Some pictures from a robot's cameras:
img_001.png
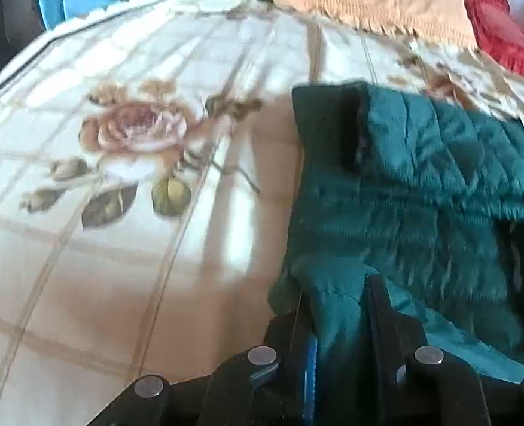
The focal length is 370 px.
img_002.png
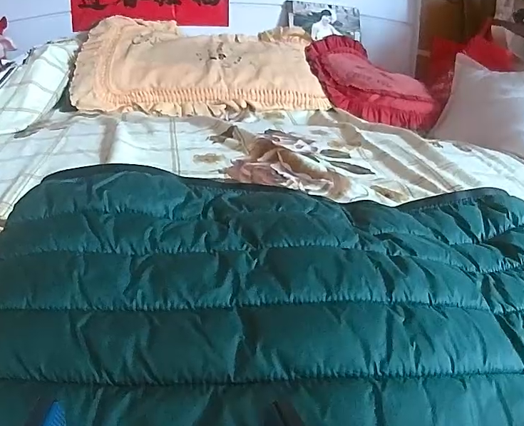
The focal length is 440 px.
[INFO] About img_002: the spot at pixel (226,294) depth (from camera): 204 millimetres
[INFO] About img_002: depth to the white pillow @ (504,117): 975 millimetres
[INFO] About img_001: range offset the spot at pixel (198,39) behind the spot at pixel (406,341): 542 millimetres
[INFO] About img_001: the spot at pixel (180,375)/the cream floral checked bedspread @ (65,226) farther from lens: The cream floral checked bedspread @ (65,226)
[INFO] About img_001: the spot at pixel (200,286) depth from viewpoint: 290 millimetres
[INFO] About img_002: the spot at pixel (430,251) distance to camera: 270 millimetres
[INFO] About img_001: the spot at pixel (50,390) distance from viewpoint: 217 millimetres
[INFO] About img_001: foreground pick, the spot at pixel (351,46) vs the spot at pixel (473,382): The spot at pixel (473,382)
